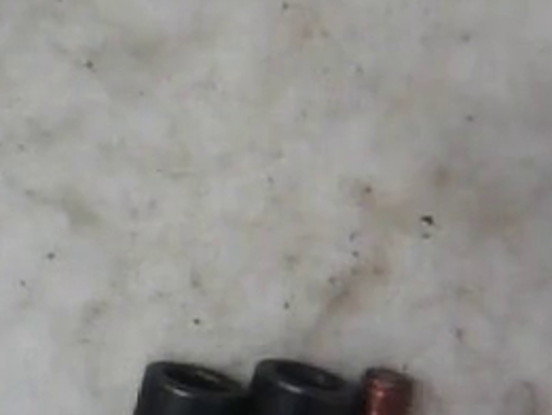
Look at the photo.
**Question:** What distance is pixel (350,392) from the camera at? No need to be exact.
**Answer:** 0.17 m

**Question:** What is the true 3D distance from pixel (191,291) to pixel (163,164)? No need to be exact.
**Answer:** 0.02 m

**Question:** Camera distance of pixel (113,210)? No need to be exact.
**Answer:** 0.18 m

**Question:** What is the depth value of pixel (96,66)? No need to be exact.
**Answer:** 0.18 m

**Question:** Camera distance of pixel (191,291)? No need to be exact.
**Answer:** 0.18 m

